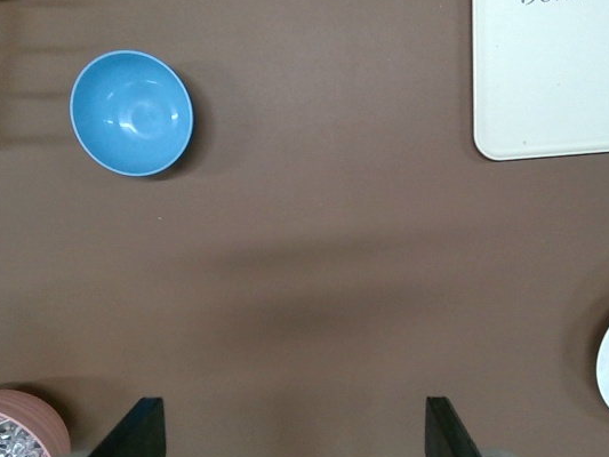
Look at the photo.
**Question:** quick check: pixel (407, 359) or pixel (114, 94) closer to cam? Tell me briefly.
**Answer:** The closer one is pixel (114, 94).

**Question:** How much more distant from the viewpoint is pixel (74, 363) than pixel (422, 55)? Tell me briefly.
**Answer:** Approximately 8.9 centimeters.

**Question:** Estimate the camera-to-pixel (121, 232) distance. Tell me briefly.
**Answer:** 57.7 centimeters.

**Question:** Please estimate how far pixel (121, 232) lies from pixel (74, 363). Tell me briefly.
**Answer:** Just about 20.2 centimeters.

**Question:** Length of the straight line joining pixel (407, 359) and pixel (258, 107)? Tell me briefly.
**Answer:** roughly 38.6 centimeters

